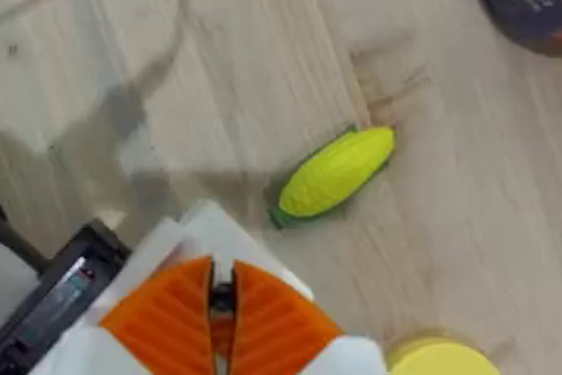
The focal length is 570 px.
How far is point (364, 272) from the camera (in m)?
0.38
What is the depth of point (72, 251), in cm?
18.1
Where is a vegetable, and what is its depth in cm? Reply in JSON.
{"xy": [333, 174], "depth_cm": 34.1}
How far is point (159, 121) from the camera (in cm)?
36.5
